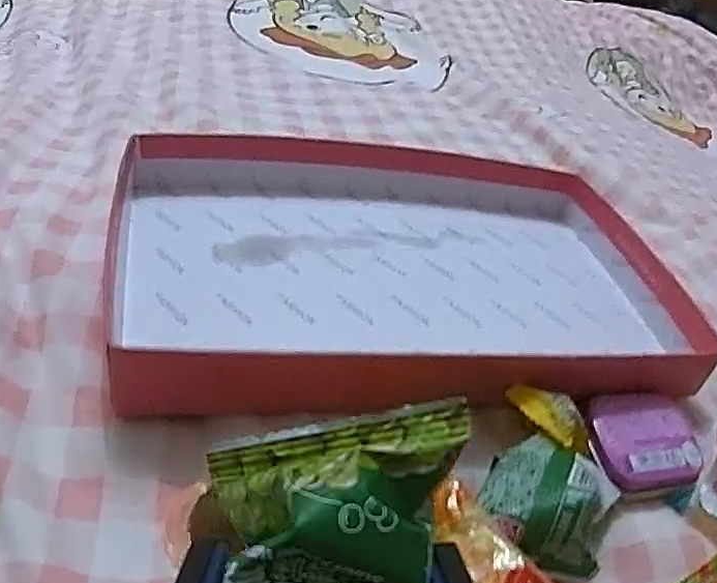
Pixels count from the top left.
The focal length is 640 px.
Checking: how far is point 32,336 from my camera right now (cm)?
Estimated at 23 cm.
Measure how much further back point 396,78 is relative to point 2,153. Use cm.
Close to 35 cm.
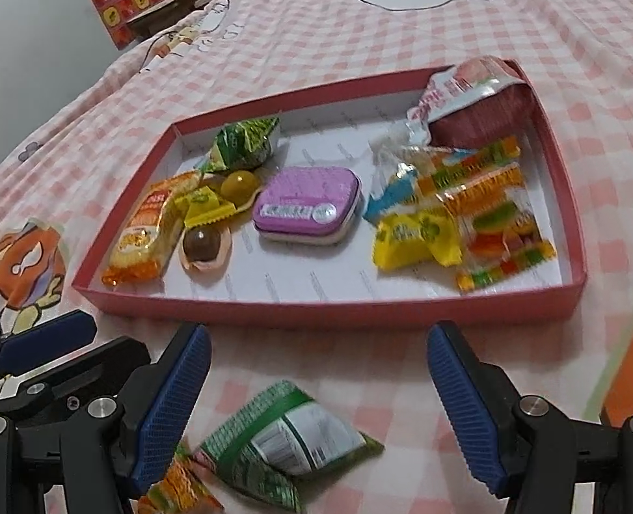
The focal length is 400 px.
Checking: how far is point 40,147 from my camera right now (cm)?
Estimated at 51 cm.
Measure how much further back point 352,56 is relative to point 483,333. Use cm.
Close to 23 cm.
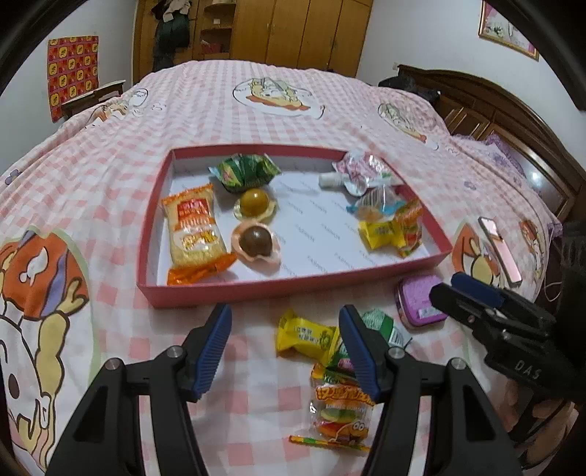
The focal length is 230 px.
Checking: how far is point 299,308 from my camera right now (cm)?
Estimated at 16 cm.
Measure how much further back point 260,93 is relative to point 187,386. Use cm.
Close to 51 cm.
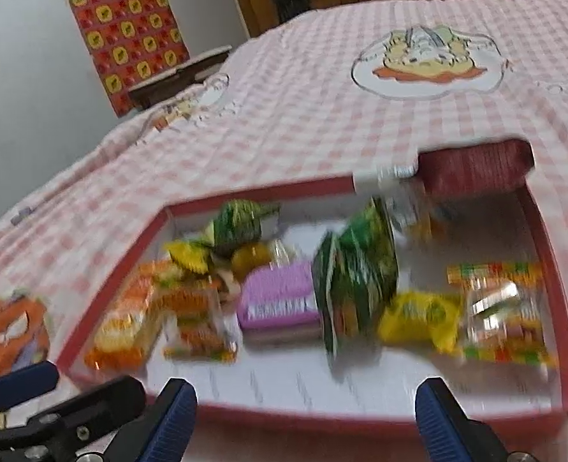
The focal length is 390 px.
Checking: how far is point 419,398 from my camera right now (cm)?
Estimated at 10 cm.
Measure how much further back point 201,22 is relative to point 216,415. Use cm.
Close to 257 cm.
